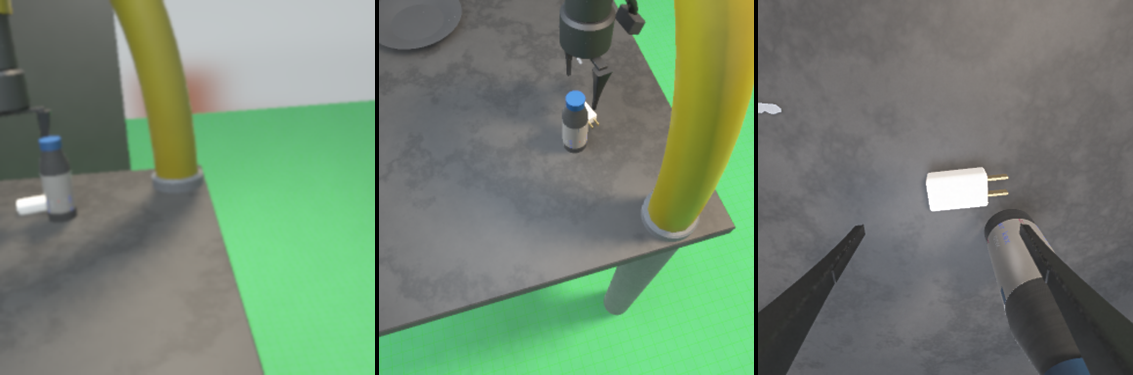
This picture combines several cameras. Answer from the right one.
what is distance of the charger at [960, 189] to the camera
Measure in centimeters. Somewhere near 16.0 cm.
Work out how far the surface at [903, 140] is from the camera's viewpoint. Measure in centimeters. Estimated at 16.4 cm.
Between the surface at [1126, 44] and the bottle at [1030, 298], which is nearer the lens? Should be the bottle at [1030, 298].
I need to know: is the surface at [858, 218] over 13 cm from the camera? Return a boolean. true
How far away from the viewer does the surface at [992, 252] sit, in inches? 6.6 in or so.
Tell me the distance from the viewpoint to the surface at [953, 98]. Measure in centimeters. It's 15.2 cm away.
